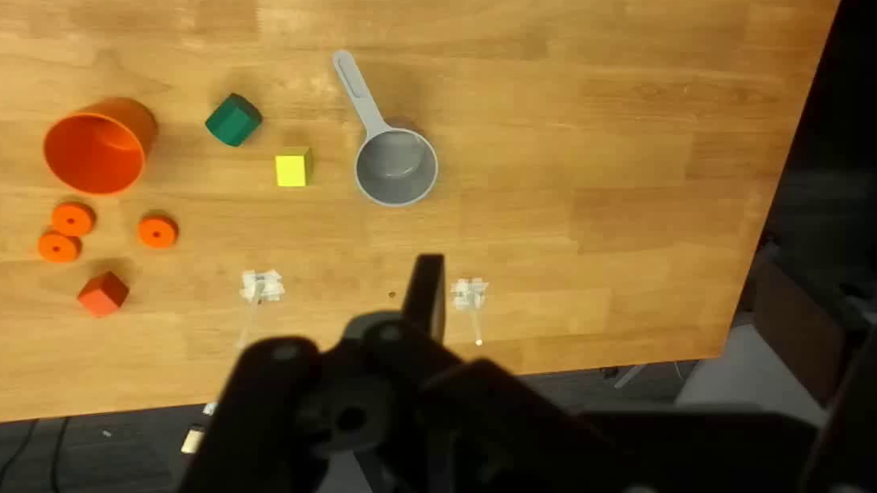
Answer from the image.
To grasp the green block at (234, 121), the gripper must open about 4.8 cm.
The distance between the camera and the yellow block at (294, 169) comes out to 60.5 cm.
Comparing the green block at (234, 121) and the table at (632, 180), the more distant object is the table.
